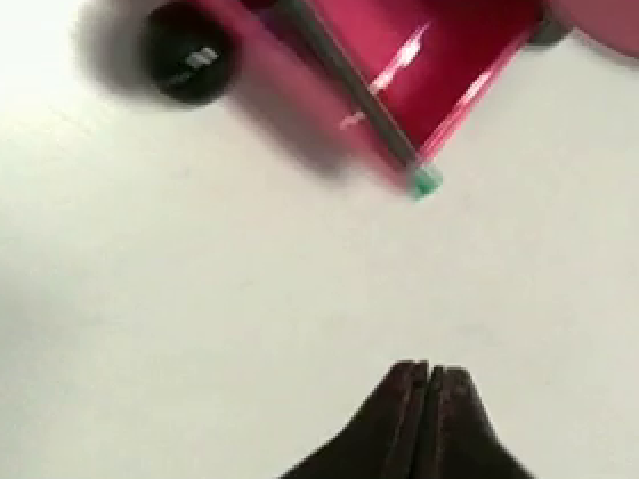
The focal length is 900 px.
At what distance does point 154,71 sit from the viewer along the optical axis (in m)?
0.267

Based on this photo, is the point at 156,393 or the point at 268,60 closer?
the point at 268,60

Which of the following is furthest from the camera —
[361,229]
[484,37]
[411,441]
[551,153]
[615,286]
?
[615,286]

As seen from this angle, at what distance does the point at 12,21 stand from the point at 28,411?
120mm

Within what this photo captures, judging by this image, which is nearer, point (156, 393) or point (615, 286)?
point (156, 393)

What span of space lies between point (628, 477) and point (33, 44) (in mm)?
416

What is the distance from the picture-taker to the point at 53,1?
10.75 inches

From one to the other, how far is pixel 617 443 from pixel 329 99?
0.320 metres

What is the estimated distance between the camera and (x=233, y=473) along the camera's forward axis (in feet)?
1.151

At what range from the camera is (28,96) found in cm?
27.6

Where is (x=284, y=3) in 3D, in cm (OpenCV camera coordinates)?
(-1.0, -7.1, 27.9)

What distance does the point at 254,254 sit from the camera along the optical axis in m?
0.332

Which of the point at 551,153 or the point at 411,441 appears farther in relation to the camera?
the point at 551,153

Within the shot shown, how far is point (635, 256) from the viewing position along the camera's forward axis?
466 mm

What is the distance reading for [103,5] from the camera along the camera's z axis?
281 millimetres

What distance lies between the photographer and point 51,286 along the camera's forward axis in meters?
0.294

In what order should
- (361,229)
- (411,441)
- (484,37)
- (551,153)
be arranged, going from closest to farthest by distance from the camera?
(411,441), (484,37), (361,229), (551,153)

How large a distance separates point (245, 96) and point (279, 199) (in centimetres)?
4.0

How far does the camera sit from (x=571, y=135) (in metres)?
0.412

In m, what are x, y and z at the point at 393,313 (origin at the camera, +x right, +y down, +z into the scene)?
(0.032, 0.031, 0.376)

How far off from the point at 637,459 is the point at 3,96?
0.415m

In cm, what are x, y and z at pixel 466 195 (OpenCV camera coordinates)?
(6.4, -1.9, 38.3)

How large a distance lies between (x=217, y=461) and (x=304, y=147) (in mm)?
123
